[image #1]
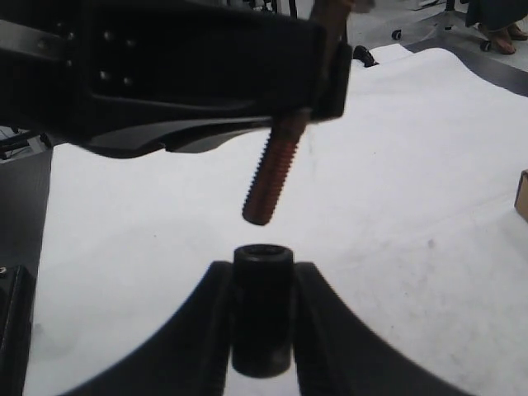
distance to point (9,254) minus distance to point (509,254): 104 millimetres.
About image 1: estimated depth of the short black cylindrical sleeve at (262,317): 105 millimetres.
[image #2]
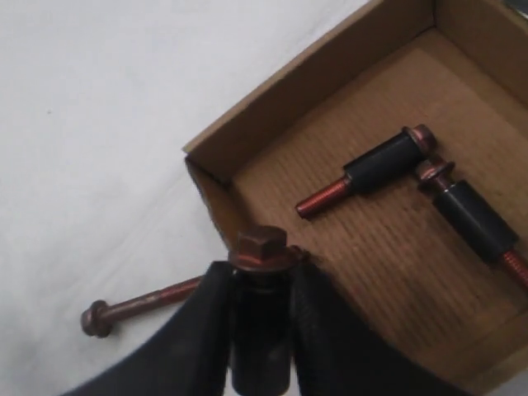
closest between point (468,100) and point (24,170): Point (468,100).
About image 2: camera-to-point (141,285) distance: 237 millimetres.
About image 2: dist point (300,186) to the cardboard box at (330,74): 63 millimetres.
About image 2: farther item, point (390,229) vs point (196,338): Point (390,229).
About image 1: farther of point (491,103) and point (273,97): Point (491,103).
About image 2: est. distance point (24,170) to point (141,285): 138 millimetres.
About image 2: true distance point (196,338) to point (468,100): 193 millimetres.
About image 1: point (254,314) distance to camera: 105 millimetres.
